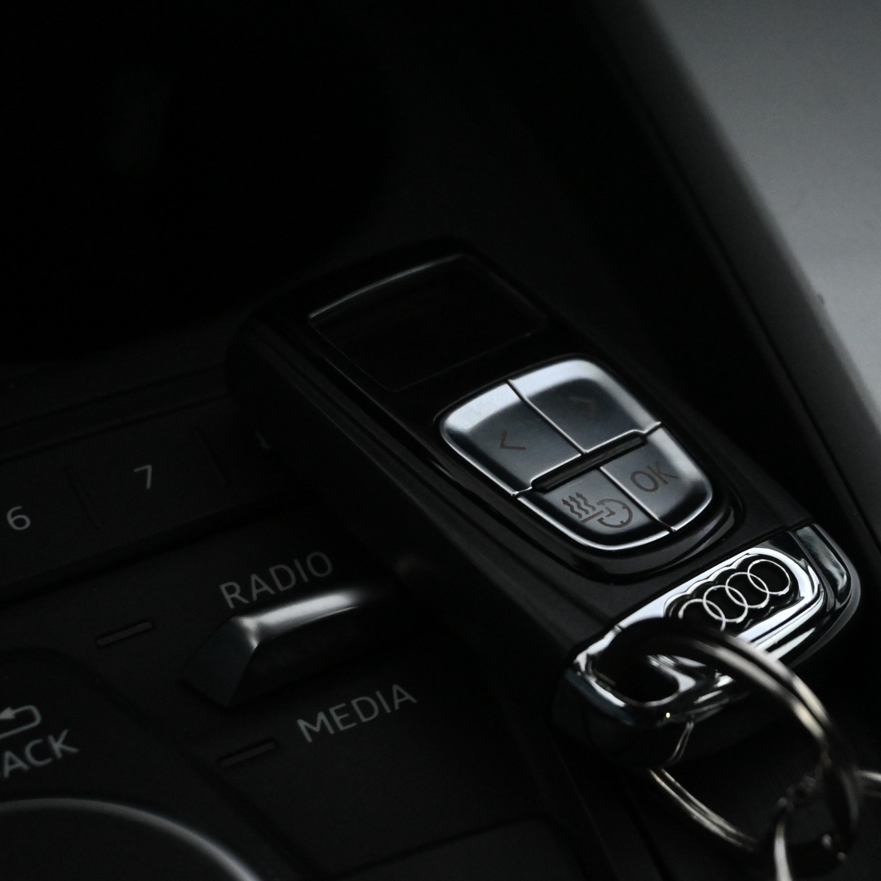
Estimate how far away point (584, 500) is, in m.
0.265
